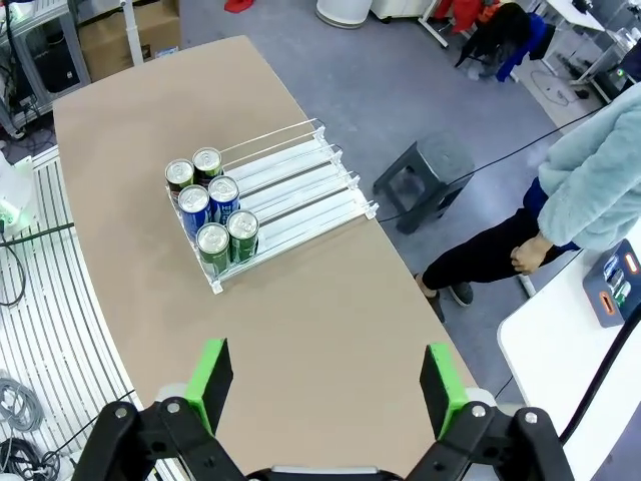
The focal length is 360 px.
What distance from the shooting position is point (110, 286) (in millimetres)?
614

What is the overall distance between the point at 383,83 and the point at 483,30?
0.894 meters

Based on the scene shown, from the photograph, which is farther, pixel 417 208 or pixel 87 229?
pixel 417 208

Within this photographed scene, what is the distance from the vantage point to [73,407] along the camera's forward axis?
0.617m

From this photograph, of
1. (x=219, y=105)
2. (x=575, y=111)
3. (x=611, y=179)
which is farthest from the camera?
(x=575, y=111)

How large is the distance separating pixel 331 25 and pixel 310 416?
2.592m

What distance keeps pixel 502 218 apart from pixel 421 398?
172.1 cm

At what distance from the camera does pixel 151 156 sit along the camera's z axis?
0.729m

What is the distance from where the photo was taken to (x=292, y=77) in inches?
80.32

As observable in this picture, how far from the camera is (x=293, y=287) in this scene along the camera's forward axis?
68.8 centimetres

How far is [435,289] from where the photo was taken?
5.399 ft

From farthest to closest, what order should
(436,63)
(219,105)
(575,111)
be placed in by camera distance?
1. (575,111)
2. (436,63)
3. (219,105)

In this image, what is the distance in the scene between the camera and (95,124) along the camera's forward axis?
2.391ft

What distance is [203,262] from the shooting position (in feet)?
1.983

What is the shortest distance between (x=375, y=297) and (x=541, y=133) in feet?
8.687

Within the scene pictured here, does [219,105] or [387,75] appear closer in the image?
[219,105]

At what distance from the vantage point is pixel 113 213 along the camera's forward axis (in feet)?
2.182

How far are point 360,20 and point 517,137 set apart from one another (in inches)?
57.19

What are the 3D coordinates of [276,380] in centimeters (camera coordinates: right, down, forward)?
(-7.7, 23.6, 61.9)

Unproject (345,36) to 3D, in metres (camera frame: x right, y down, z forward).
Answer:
(0.182, -1.530, 2.289)

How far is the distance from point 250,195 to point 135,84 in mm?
468

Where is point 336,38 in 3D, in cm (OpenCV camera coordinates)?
(11.5, -148.9, 225.9)

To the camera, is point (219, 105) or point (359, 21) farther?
point (359, 21)
